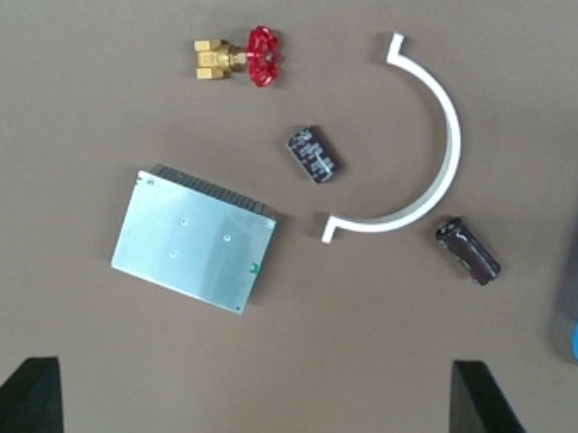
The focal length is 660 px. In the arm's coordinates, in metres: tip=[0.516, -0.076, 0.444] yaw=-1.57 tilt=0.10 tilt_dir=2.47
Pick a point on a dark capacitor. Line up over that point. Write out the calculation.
Dark capacitor: at (314, 157)
Where the gripper would land: (316, 135)
Offset right in the image ≈ -0.002 m
Offset up in the image ≈ -0.019 m
Image right, in the arm's axes = (cos(yaw), sin(yaw)) = (cos(-1.57), sin(-1.57)) = (0.001, -1.000)
Image up, in the arm's axes = (-sin(yaw), cos(yaw)) = (1.000, 0.001)
Move = offset right × image right + offset up × image up = -0.002 × (0.001, -1.000) + (-0.019) × (1.000, 0.001) = (-0.019, 0.002) m
Goal = tip + move = (0.516, -0.076) + (-0.019, 0.002) = (0.497, -0.074) m
Length of the move = √((-0.019)² + 0.002²) = 0.019 m
Lined up already (within 0.02 m)? 0.019 < 0.02, so yes
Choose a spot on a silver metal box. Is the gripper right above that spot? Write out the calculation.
Silver metal box: at (193, 242)
Where the gripper would land: (316, 135)
Offset right in the image ≈ -0.112 m
Offset up in the image ≈ -0.096 m
Image right, in the arm's axes = (cos(yaw), sin(yaw)) = (cos(-1.57), sin(-1.57)) = (0.001, -1.000)
Image up, in the arm's axes = (-sin(yaw), cos(yaw)) = (1.000, 0.001)
Move = offset right × image right + offset up × image up = -0.112 × (0.001, -1.000) + (-0.096) × (1.000, 0.001) = (-0.096, 0.112) m
Goal = tip + move = (0.516, -0.076) + (-0.096, 0.112) = (0.420, 0.036) m
Length of the move = √((-0.096)² + 0.112²) = 0.148 m
Lined up (within 0.02 m)? 0.148 ≥ 0.02, so no
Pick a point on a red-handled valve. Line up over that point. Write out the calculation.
Red-handled valve: at (242, 58)
Where the gripper would land: (316, 135)
Offset right in the image ≈ -0.063 m
Offset up in the image ≈ 0.068 m
Image right, in the arm's axes = (cos(yaw), sin(yaw)) = (cos(-1.57), sin(-1.57)) = (0.001, -1.000)
Image up, in the arm's axes = (-sin(yaw), cos(yaw)) = (1.000, 0.001)
Move = offset right × image right + offset up × image up = -0.063 × (0.001, -1.000) + 0.068 × (1.000, 0.001) = (0.068, 0.063) m
Goal = tip + move = (0.516, -0.076) + (0.068, 0.063) = (0.584, -0.013) m
Length of the move = √(0.068² + 0.063²) = 0.093 m
Lined up already (within 0.02 m)? 0.093 ≥ 0.02, so no
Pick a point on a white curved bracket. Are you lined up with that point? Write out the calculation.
White curved bracket: at (454, 142)
Where the gripper would land: (316, 135)
Offset right in the image ≈ 0.121 m
Offset up in the image ≈ -0.007 m
Image right, in the arm's axes = (cos(yaw), sin(yaw)) = (cos(-1.57), sin(-1.57)) = (0.001, -1.000)
Image up, in the arm's axes = (-sin(yaw), cos(yaw)) = (1.000, 0.001)
Move = offset right × image right + offset up × image up = 0.121 × (0.001, -1.000) + (-0.007) × (1.000, 0.001) = (-0.007, -0.121) m
Goal = tip + move = (0.516, -0.076) + (-0.007, -0.121) = (0.509, -0.197) m
Length of the move = √((-0.007)² + (-0.121)²) = 0.121 m
Lined up (within 0.02 m)? 0.121 ≥ 0.02, so no
